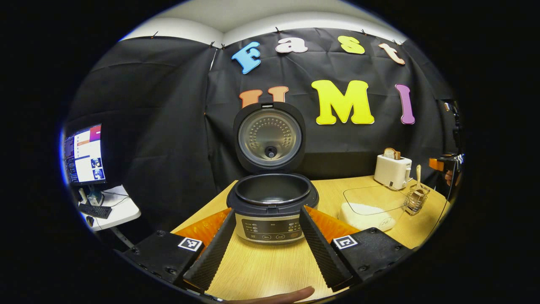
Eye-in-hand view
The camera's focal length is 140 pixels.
> From this vantage point, how far off is the spot at (200, 71)? Tell me briefly.
Roughly 71.4 centimetres from the viewpoint.
> Find a rice cooker. Give the pixel, then the depth in centimetres. Write 'NOT_FOUND' for anything that's not in the picture.
(270, 219), 22.0 centimetres
> Answer this for the image: the spot at (219, 70) closer to the camera than the spot at (279, 191)? (yes/no)
no
